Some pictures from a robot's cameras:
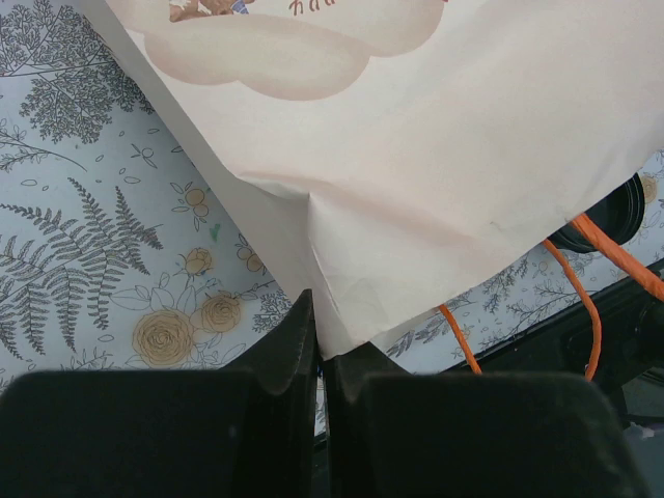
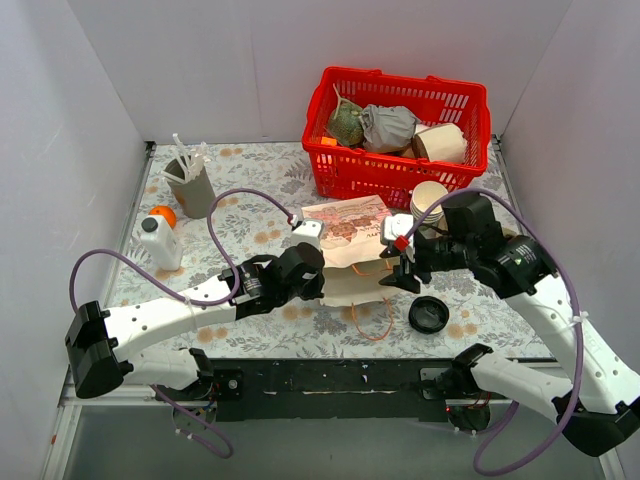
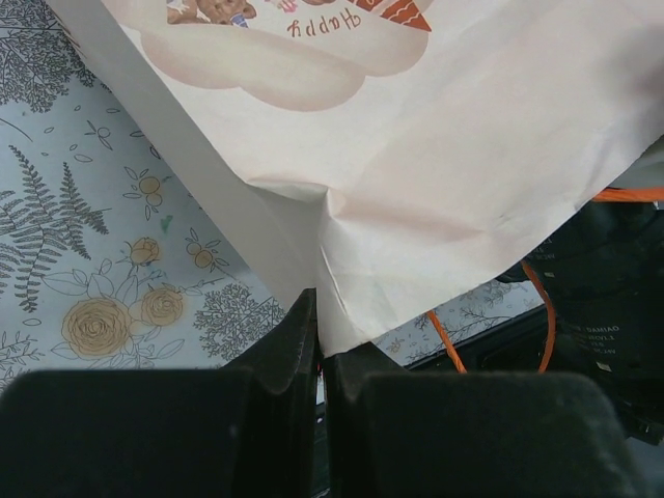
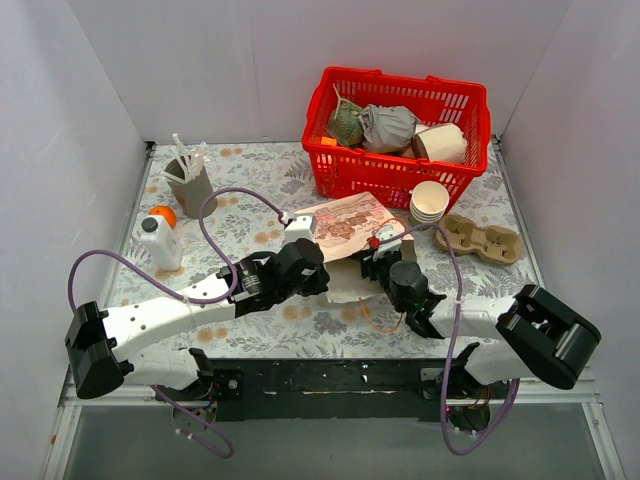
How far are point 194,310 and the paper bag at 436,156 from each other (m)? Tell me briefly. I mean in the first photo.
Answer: Roughly 0.218 metres.
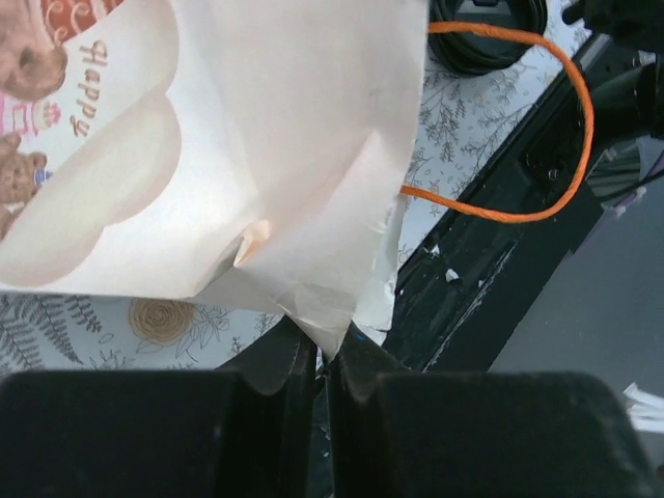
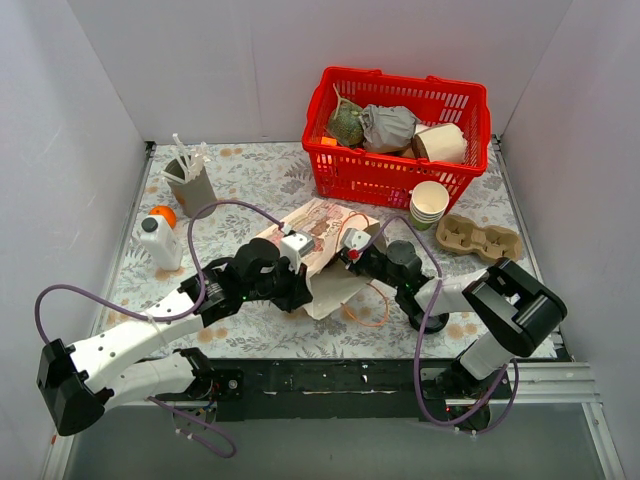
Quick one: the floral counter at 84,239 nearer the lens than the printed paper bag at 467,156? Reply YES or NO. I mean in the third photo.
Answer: NO
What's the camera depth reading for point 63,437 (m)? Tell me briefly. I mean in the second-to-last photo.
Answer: It's roughly 0.030 metres from the lens.
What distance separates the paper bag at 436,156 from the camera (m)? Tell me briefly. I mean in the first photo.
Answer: Estimated at 0.109 metres.
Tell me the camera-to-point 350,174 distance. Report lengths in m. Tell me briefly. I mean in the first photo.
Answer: Approximately 0.106 metres.
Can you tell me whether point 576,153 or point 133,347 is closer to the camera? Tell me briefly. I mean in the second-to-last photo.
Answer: Point 133,347, I think.
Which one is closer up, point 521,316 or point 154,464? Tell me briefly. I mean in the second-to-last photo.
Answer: Should be point 154,464.
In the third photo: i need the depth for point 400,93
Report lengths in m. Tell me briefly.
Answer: About 0.135 metres from the camera.
